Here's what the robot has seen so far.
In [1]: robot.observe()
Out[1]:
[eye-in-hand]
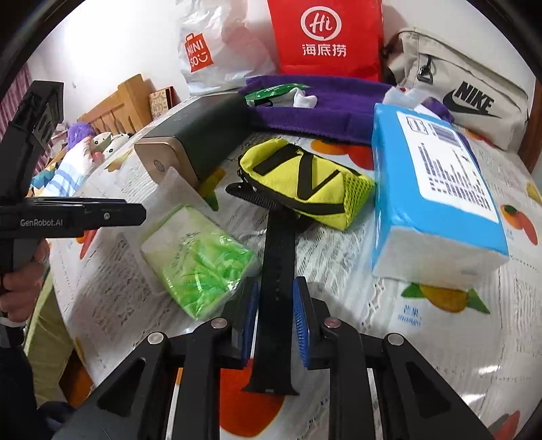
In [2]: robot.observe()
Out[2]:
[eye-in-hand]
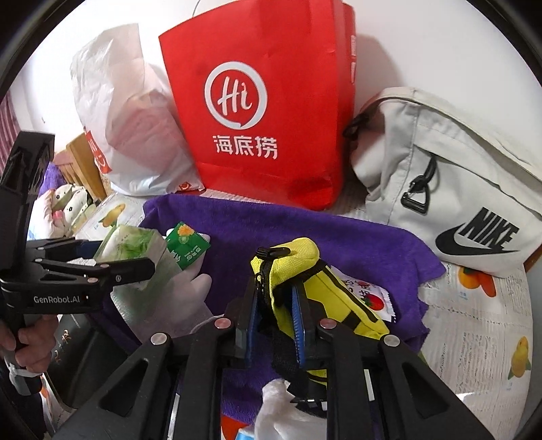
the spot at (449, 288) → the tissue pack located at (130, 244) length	35.0 centimetres
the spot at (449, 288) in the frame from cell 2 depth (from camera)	18.1 centimetres
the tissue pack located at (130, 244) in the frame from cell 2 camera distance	15.6 centimetres
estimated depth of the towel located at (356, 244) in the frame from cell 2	21.9 centimetres
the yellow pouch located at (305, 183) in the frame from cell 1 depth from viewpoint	15.1 centimetres
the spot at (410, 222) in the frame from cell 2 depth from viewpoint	19.5 centimetres
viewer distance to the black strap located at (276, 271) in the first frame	13.0 centimetres
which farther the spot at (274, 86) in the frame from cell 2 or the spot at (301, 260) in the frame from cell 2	The spot at (274, 86) in the frame from cell 2
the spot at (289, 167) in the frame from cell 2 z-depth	23.7 centimetres
